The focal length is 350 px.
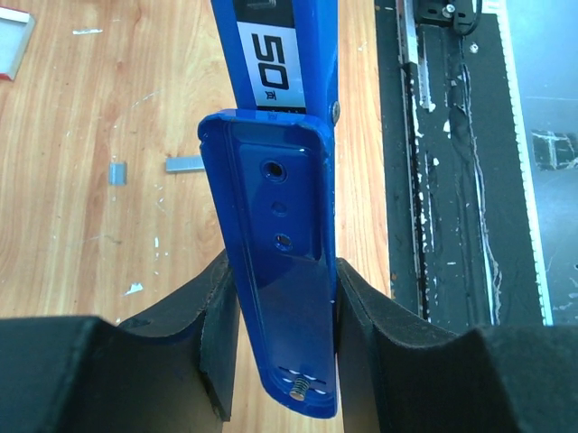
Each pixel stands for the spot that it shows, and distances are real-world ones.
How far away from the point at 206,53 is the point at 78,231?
20.8 cm

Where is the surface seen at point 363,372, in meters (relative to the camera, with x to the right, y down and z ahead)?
(0.014, 0.032, 0.073)

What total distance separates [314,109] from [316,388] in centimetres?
11.2

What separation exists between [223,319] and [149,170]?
261 mm

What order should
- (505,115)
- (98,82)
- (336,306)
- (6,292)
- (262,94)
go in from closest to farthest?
(262,94) < (336,306) < (6,292) < (98,82) < (505,115)

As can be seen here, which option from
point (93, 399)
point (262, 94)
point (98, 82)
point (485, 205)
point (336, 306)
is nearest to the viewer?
point (93, 399)

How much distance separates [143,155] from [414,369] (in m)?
0.323

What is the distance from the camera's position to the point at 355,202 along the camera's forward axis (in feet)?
1.117

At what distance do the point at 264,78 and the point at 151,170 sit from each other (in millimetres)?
271

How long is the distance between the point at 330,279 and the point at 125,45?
35.1 centimetres

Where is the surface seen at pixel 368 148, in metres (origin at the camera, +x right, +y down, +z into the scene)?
(0.075, -0.072, 0.355)

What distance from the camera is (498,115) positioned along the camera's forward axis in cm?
38.4

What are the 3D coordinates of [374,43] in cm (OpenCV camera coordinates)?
(8.7, -19.2, 38.3)

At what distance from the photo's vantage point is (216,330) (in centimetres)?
8.3

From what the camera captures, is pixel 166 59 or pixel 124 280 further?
pixel 166 59

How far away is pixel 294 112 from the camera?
0.270 feet

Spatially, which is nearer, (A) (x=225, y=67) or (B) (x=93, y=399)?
(B) (x=93, y=399)

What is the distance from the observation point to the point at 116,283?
29.4 centimetres

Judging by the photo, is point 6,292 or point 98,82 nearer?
point 6,292

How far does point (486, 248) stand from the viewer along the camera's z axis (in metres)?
0.347

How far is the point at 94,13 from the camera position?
1.128 ft

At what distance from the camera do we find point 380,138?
1.178ft

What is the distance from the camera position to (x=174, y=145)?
0.327 m
